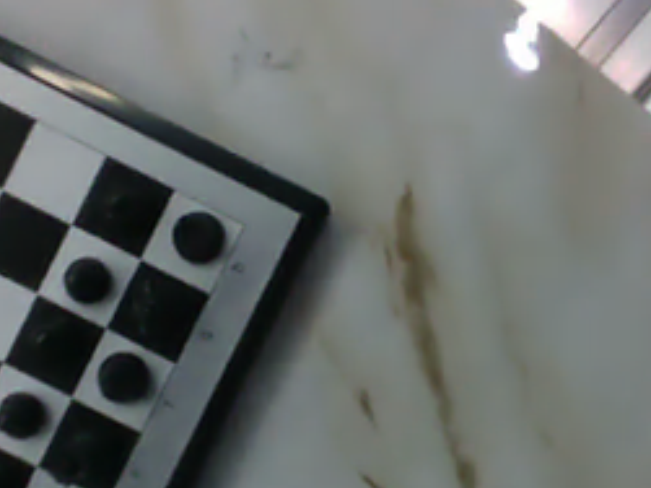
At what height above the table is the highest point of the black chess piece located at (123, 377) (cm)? About 2cm
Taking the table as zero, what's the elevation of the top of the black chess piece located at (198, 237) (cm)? About 2cm
